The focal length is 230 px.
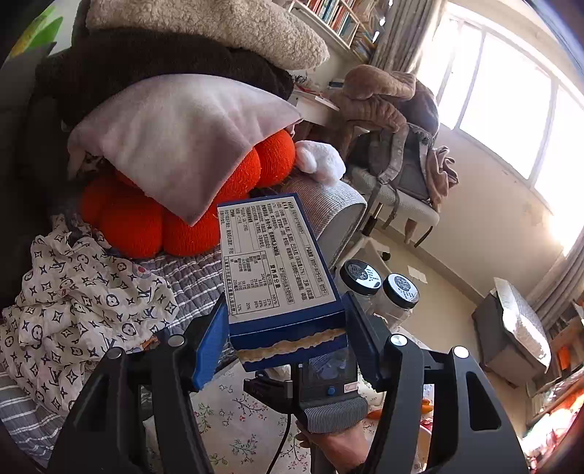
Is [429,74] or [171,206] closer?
[171,206]

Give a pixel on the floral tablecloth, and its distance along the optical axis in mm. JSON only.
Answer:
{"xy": [234, 419], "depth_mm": 264}

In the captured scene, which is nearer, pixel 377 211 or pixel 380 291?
pixel 380 291

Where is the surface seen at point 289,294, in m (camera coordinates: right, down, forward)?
(0.001, 0.026, 0.109)

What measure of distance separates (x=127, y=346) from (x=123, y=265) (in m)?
0.11

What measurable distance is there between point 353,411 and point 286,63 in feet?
1.93

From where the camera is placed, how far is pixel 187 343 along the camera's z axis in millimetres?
72

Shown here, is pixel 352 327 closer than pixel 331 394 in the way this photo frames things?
Yes

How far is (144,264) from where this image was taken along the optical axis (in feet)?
1.01

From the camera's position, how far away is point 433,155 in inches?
35.32

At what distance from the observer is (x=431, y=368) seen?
0.194 ft

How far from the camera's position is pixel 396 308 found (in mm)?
421

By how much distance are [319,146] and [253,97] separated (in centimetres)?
18.2

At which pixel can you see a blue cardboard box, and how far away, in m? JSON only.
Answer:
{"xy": [277, 263], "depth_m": 0.119}

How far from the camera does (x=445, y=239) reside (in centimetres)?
148.6

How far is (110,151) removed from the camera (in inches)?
7.47

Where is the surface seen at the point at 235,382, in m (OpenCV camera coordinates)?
(-0.089, 0.239, 0.322)

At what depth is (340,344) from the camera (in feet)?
0.37

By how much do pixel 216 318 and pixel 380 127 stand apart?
109.3 centimetres
